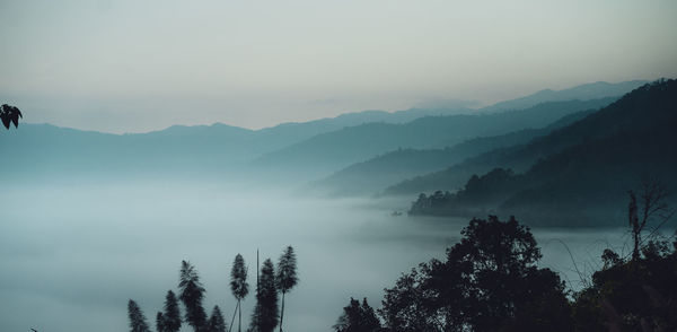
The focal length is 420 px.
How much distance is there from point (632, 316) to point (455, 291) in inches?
659

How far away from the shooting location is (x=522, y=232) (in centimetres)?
2897

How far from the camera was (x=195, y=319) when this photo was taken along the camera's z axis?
2023 inches

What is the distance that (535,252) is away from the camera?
2866cm

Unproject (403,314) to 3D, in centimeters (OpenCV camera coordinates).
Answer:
(457, 1045, 2925)

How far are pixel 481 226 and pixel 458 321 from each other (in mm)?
6758

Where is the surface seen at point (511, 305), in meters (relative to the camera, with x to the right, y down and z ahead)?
(11.81, 9.50, 28.33)

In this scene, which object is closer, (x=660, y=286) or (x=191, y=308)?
(x=660, y=286)

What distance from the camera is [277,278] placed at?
165ft

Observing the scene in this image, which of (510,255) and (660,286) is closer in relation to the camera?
(660,286)

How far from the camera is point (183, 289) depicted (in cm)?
5125

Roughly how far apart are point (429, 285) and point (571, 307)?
1226 centimetres

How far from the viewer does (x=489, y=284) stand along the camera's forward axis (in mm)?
27328

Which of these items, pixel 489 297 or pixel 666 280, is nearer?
pixel 666 280

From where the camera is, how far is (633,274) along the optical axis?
16.4 metres

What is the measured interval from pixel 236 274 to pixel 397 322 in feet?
93.2

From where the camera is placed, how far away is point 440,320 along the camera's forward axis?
28.8m

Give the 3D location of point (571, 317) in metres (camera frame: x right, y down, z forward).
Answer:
(9.45, 6.16, 16.86)

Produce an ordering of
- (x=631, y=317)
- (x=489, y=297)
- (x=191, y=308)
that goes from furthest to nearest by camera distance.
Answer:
(x=191, y=308) > (x=489, y=297) > (x=631, y=317)

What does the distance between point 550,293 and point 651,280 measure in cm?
659

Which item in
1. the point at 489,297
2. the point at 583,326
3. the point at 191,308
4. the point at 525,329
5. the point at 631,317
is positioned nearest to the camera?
the point at 631,317

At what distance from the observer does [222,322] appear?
56.6m

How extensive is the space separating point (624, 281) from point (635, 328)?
690cm
